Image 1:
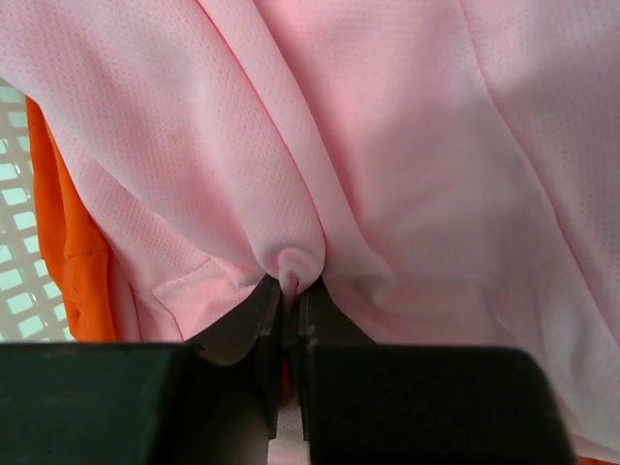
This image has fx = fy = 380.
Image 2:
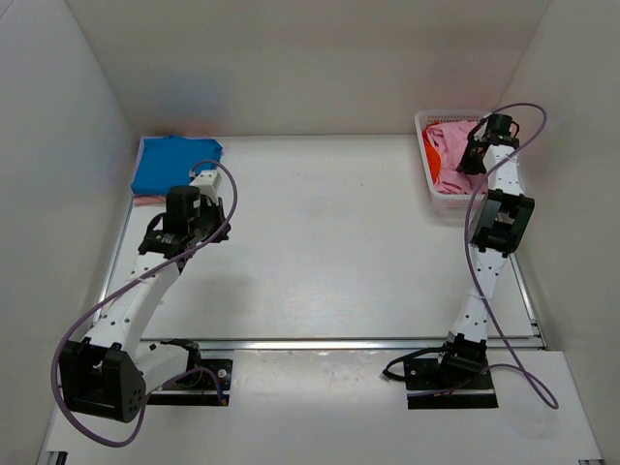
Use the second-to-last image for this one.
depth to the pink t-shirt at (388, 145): 114 mm
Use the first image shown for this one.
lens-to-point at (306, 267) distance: 122 mm
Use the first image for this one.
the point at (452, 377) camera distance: 33 mm
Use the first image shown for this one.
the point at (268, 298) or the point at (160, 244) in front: the point at (268, 298)
